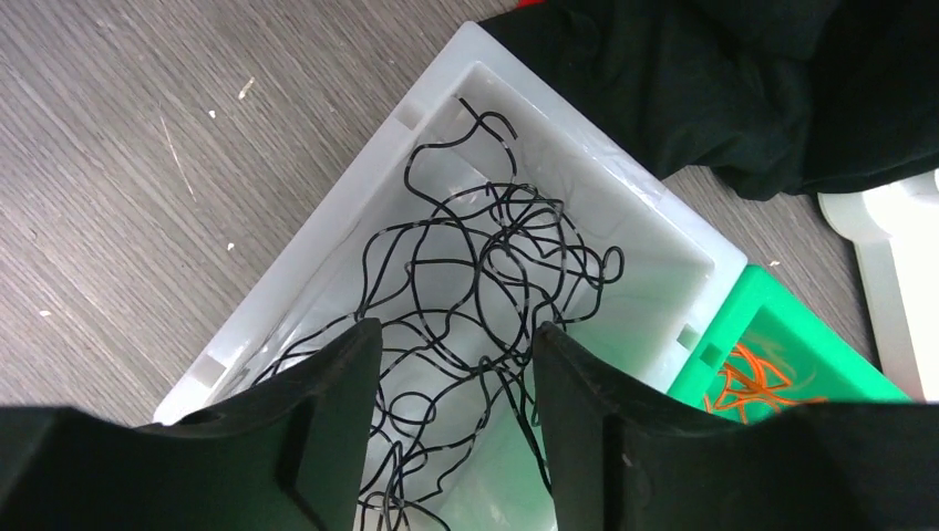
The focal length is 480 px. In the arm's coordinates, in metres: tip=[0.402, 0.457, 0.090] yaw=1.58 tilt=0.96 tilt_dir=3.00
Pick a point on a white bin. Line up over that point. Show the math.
White bin: at (647, 326)
Spot straight below the gripper: (426, 322)
Gap right in the image ≈ 0.069 m
Gap up in the image ≈ -0.001 m
Image right, in the arm's axes = (cos(yaw), sin(yaw)) = (cos(1.58), sin(1.58)) = (-0.009, 1.000)
Image up, in the arm's axes = (-sin(yaw), cos(yaw)) = (-1.000, -0.009)
Move = gap right × image right + gap up × image up = 0.069 × (-0.009, 1.000) + (-0.001) × (-1.000, -0.009) = (0.000, 0.069) m
Target = tip + move = (0.402, 0.457) + (0.000, 0.069) = (0.402, 0.526) m
Length of the move = √(0.000² + 0.069²) = 0.069 m
Lined up before moving (within 0.02 m)? 0.069 ≥ 0.02, so no
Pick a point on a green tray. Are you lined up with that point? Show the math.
Green tray: at (764, 321)
Spot straight below the gripper: (426, 322)
Gap right in the image ≈ 0.109 m
Gap up in the image ≈ 0.001 m
Image right, in the arm's axes = (cos(yaw), sin(yaw)) = (cos(1.58), sin(1.58)) = (-0.009, 1.000)
Image up, in the arm's axes = (-sin(yaw), cos(yaw)) = (-1.000, -0.009)
Move = gap right × image right + gap up × image up = 0.109 × (-0.009, 1.000) + 0.001 × (-1.000, -0.009) = (-0.002, 0.109) m
Target = tip + move = (0.402, 0.457) + (-0.002, 0.109) = (0.400, 0.566) m
Length of the move = √((-0.002)² + 0.109²) = 0.109 m
Lined up (within 0.02 m)? 0.109 ≥ 0.02, so no
